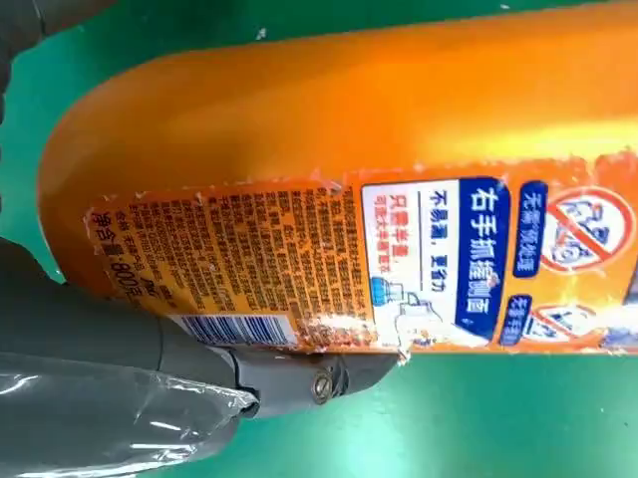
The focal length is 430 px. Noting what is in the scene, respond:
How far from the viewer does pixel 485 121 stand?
76mm

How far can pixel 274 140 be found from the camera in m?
0.082

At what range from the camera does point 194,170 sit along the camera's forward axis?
84 millimetres

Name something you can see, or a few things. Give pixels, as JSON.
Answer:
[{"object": "label", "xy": [329, 259]}]

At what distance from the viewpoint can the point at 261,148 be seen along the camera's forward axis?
0.082 metres

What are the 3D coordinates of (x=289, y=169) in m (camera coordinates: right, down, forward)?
(-0.006, -0.013, 0.081)

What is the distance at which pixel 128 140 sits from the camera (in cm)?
8.6

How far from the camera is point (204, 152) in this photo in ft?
0.275

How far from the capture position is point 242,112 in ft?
0.272

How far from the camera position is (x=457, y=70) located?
0.078 m

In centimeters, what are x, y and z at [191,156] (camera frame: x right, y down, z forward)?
(-2.5, -1.6, 8.4)
